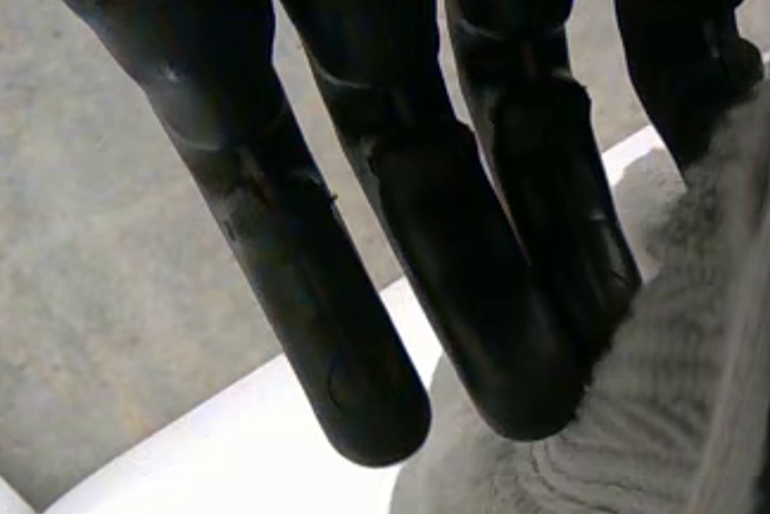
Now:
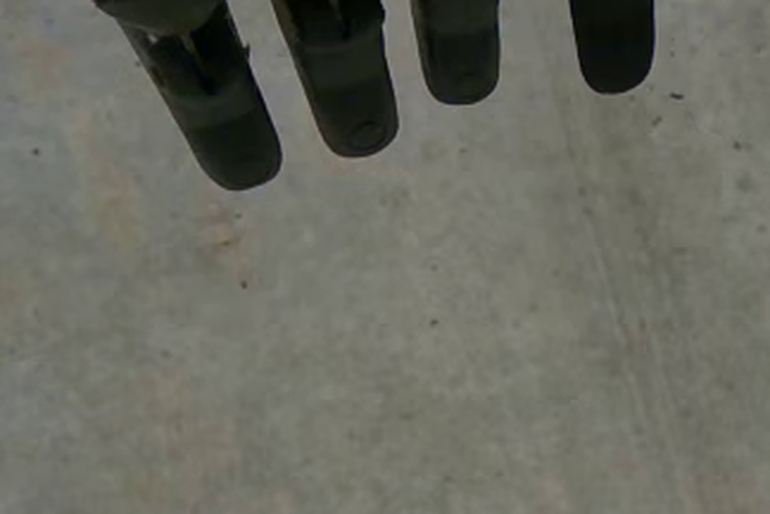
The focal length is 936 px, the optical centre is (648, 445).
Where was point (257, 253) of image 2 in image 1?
out of view
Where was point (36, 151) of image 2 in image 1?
out of view
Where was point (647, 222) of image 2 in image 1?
out of view
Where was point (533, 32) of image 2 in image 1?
out of view
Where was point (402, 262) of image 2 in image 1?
out of view
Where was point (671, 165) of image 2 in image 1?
out of view
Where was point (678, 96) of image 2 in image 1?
out of view
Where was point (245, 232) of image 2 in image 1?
out of view
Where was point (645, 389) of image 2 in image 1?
out of view
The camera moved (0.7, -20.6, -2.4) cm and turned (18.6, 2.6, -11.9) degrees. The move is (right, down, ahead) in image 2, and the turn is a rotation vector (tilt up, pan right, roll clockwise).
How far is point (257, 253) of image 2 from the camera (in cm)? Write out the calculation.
Match in image 1: out of view, so can't triangulate
Depth by eye ≈ 60.7 cm
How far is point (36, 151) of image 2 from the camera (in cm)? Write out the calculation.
Match in image 1: out of view, so can't triangulate
Depth by eye ≈ 57.1 cm
